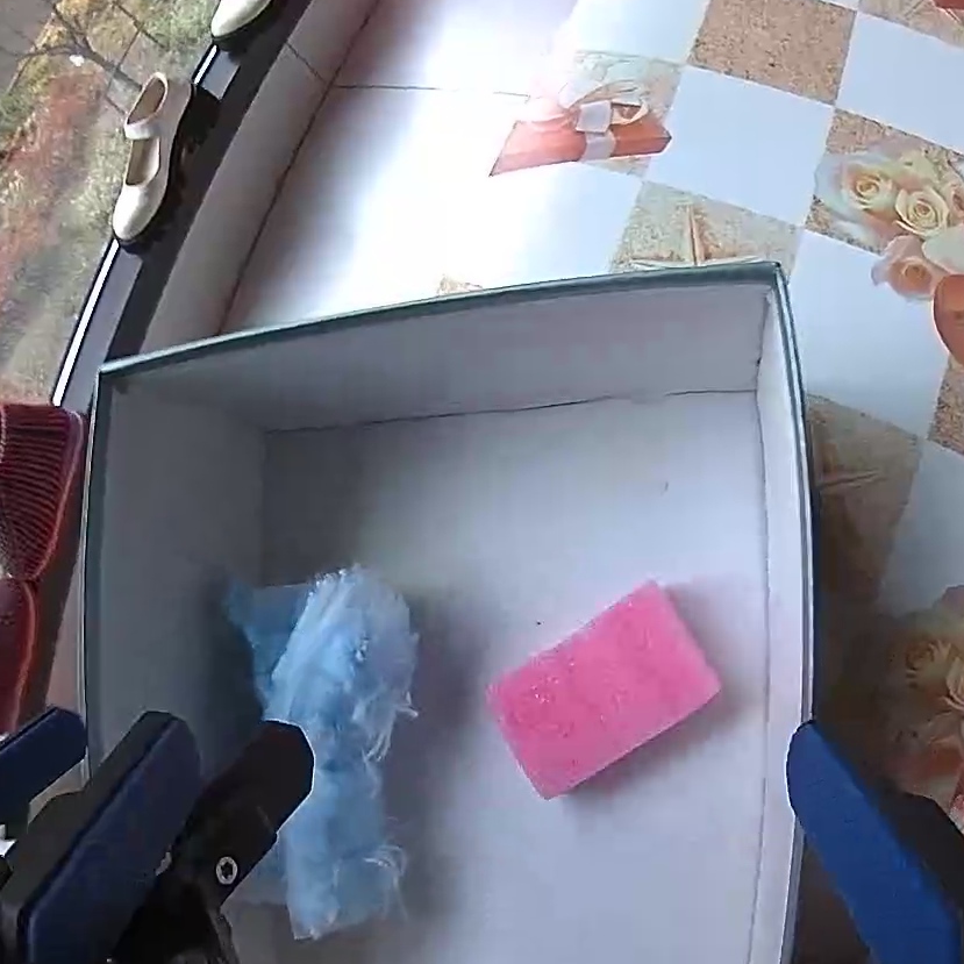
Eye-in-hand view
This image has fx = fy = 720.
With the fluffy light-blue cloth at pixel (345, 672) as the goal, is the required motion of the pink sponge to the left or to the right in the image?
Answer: Left
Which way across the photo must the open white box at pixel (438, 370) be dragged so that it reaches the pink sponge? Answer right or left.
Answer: Right
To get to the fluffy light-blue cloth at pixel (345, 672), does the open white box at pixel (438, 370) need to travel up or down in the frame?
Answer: Down
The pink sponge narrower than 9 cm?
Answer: Yes
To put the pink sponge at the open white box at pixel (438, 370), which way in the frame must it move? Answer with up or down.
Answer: Up
